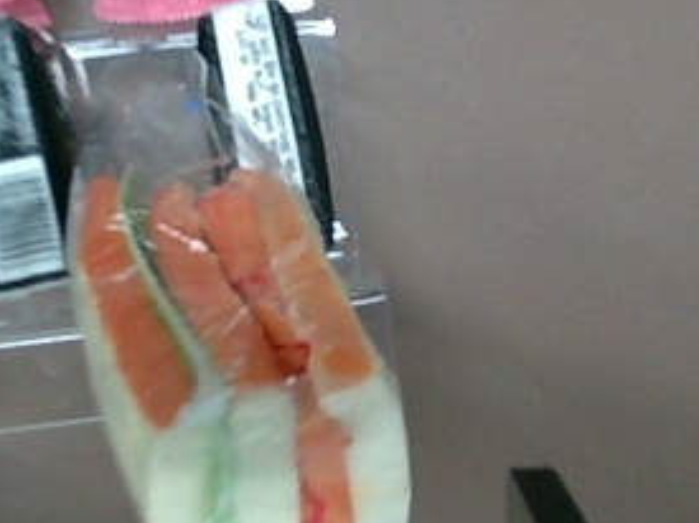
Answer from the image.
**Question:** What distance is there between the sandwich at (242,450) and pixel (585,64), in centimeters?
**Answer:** Around 30.7 cm

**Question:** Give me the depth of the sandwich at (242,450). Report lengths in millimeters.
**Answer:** Around 167 mm

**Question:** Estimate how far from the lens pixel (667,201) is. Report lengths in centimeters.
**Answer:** Around 43.8 cm

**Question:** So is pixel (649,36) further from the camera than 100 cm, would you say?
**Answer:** No

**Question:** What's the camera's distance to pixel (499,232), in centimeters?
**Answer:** Around 42.9 cm

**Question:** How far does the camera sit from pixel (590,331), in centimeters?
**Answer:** Around 44.1 cm

